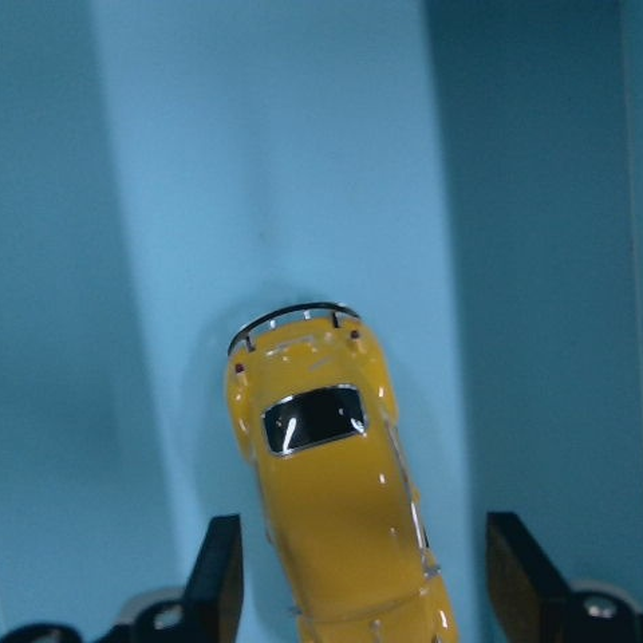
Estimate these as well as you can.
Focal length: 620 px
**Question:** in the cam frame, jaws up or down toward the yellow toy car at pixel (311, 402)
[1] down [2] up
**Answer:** 2

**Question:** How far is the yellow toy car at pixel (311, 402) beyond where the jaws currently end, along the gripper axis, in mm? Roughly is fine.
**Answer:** 6mm

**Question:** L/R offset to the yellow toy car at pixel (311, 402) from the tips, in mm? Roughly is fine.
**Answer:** 13mm left

